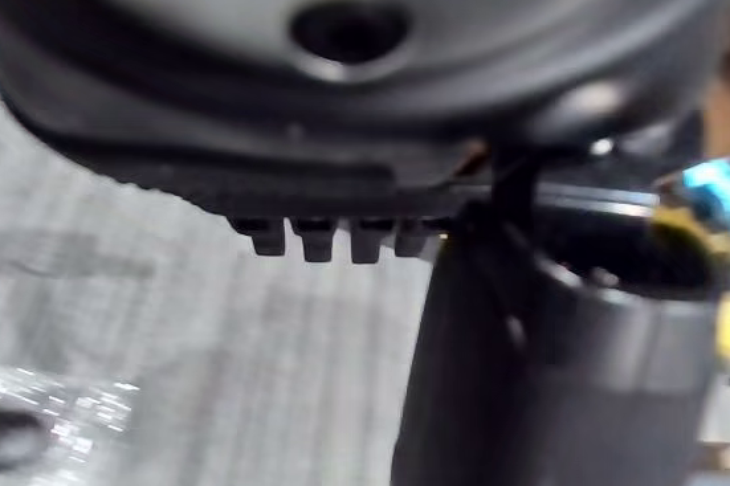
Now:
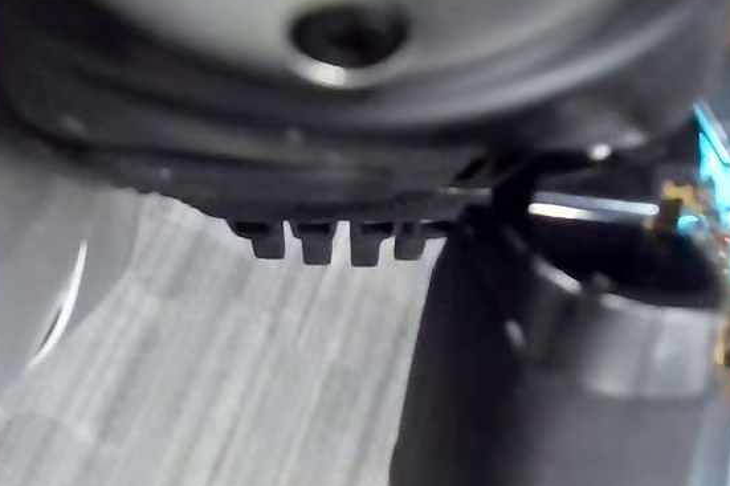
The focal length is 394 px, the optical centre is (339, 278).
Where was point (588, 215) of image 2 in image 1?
moved
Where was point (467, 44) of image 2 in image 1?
moved
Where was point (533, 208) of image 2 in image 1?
moved
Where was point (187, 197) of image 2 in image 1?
on the gripper
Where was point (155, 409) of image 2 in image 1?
out of view
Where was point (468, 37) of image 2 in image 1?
moved
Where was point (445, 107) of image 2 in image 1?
moved
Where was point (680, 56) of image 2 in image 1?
on the gripper
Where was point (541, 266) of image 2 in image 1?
on the gripper
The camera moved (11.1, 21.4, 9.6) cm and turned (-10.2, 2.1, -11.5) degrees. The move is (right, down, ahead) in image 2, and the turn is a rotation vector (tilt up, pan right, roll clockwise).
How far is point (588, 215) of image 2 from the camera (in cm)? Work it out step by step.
In image 1: it moved, so can't triangulate
Estimated depth ≈ 5.0 cm
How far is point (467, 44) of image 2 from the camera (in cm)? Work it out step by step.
In image 1: it moved, so can't triangulate
Estimated depth ≈ 4.2 cm
